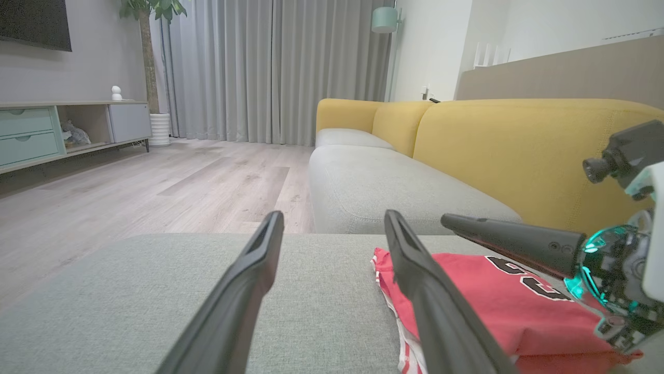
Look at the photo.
the sofa at (519,150) depth from viewpoint - 0.8 m
the spot at pixel (357,78) depth from viewpoint - 3.4 m
the spot at pixel (595,62) depth from viewpoint - 0.8 m
the spot at pixel (439,49) depth from viewpoint - 2.0 m
